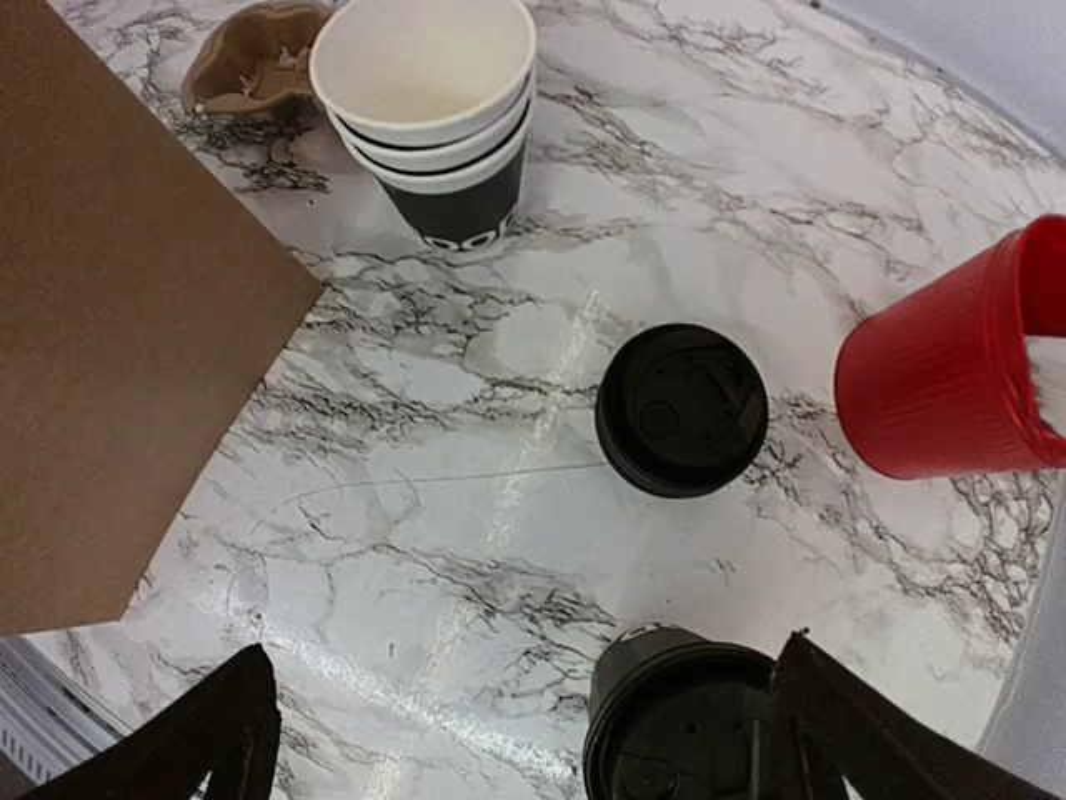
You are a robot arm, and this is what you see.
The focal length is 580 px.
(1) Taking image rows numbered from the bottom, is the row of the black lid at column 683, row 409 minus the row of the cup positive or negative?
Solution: Negative
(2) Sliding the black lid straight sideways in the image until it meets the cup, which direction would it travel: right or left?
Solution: Left
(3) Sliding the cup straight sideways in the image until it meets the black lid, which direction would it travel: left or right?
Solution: Right
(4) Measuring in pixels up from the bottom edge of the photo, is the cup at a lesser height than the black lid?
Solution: No
